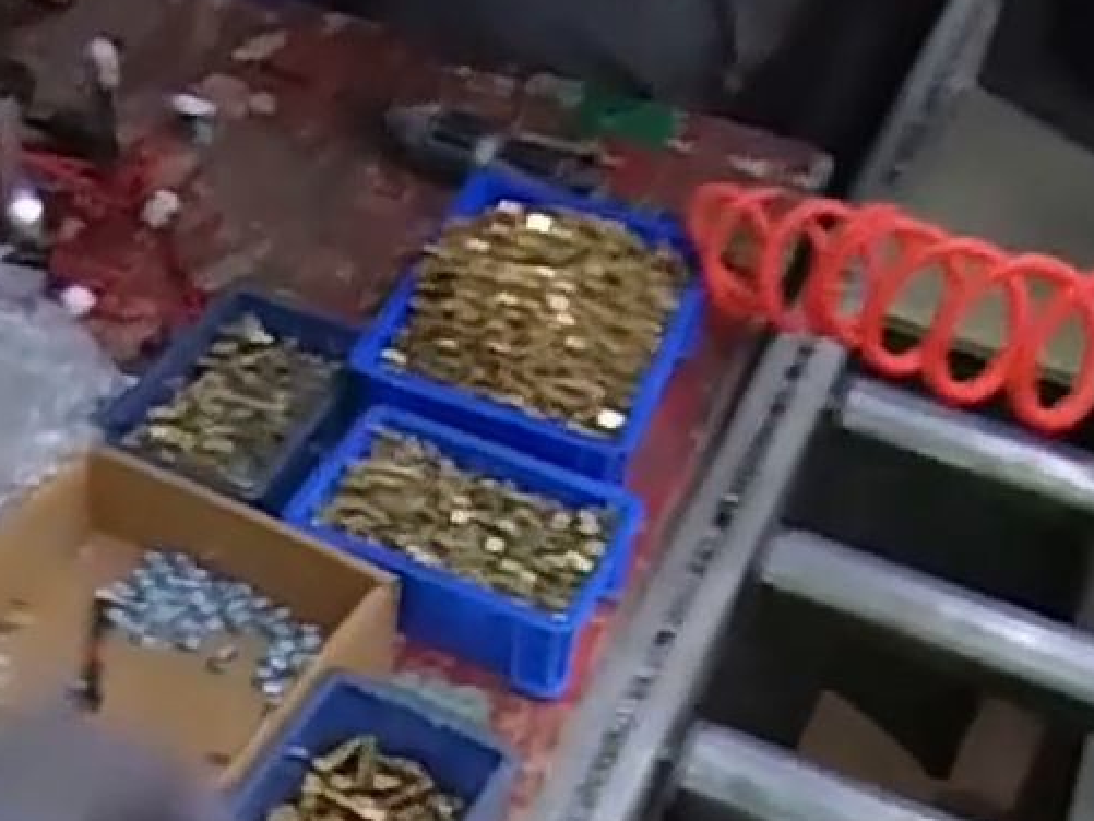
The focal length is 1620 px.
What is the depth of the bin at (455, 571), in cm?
76.9
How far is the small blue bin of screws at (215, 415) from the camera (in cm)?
83.5
